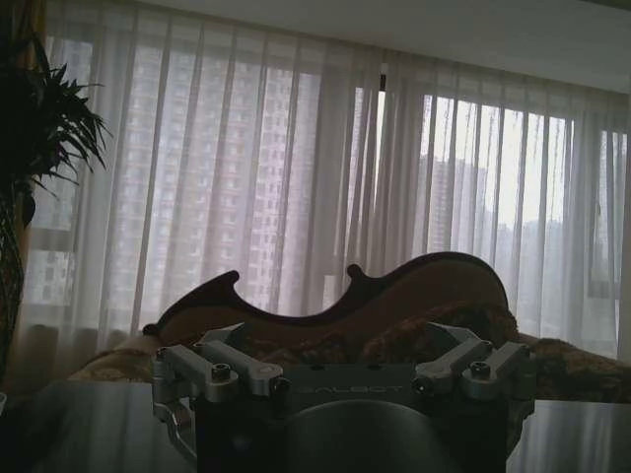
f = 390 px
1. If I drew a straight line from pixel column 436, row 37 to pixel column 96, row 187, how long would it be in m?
around 2.01 m
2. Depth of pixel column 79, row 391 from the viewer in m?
around 0.45 m
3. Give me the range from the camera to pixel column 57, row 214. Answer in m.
around 2.08 m
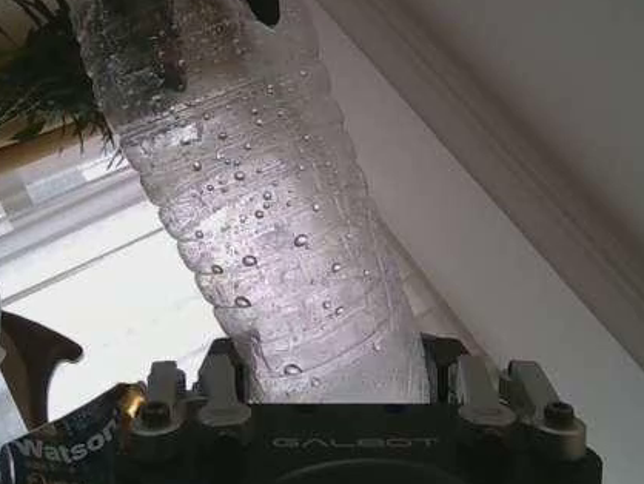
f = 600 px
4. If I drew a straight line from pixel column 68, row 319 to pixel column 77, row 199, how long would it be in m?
around 0.57 m
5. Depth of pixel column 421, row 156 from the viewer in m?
around 2.19 m
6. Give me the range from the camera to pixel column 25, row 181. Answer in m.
around 2.63 m
